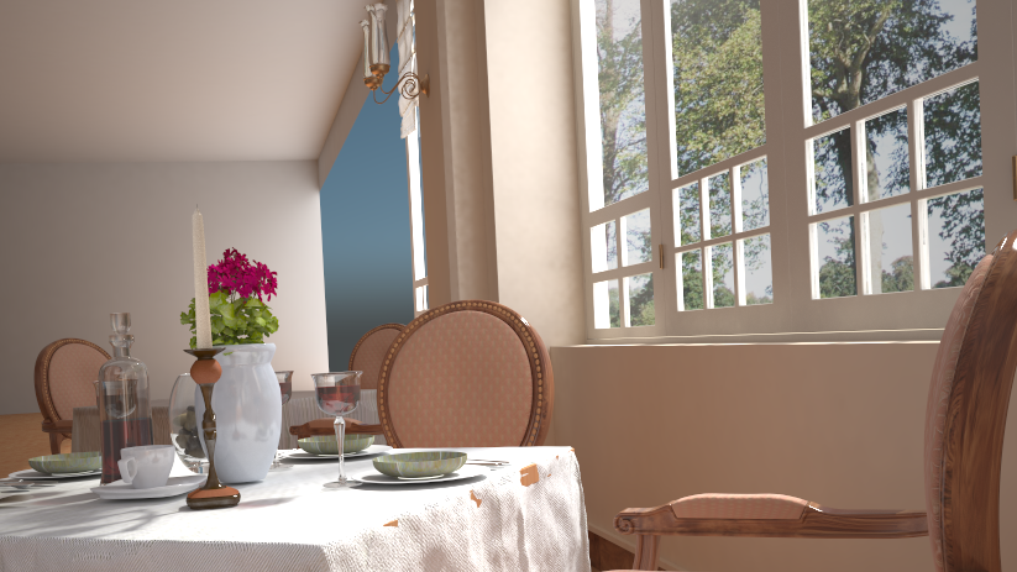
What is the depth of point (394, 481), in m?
1.348
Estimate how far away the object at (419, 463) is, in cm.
134.9
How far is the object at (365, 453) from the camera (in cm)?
167.9
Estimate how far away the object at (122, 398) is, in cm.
139.7
